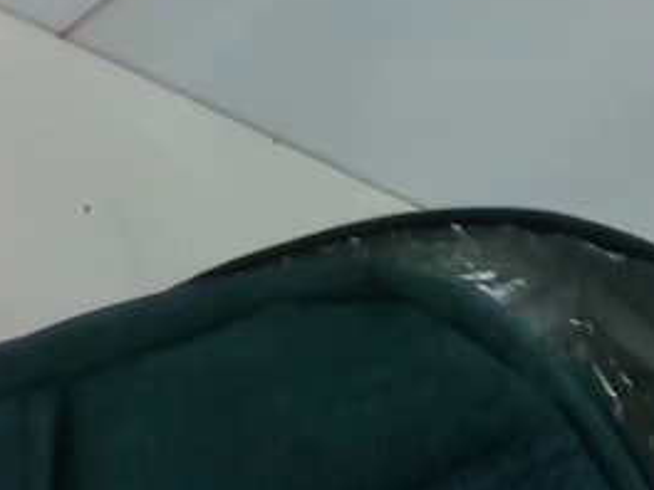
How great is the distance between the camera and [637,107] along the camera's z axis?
2.069 ft

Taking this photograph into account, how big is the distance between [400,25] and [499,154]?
119 millimetres

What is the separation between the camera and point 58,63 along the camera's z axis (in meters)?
0.482

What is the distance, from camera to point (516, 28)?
55.5 centimetres

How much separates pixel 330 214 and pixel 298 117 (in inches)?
1.70

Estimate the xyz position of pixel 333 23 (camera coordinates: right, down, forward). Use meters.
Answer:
(0.002, -0.077, 0.524)

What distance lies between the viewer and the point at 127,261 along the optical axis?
1.507ft

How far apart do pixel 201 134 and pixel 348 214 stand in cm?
8.9

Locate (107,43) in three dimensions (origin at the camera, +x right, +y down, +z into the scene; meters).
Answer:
(-0.073, -0.067, 0.501)

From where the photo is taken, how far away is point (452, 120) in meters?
0.602

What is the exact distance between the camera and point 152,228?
0.480m

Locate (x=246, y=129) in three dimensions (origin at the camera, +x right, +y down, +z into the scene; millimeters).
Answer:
(-30, -44, 569)

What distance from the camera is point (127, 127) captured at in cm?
49.9

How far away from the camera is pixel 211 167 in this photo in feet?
1.747

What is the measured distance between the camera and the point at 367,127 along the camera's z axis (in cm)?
59.1
